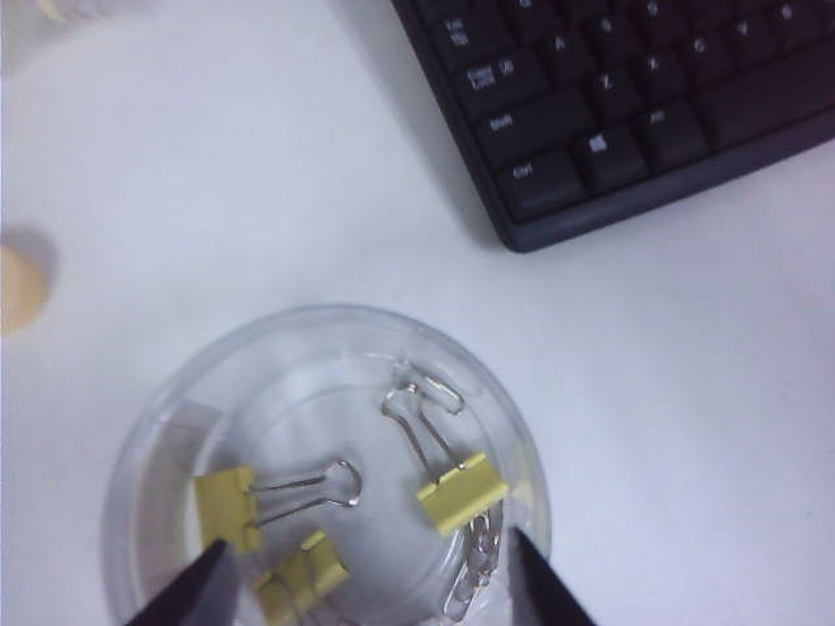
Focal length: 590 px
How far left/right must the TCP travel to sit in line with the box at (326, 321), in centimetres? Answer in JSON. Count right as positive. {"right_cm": -2.8}
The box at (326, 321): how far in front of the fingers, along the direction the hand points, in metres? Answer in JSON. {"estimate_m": 0.115}
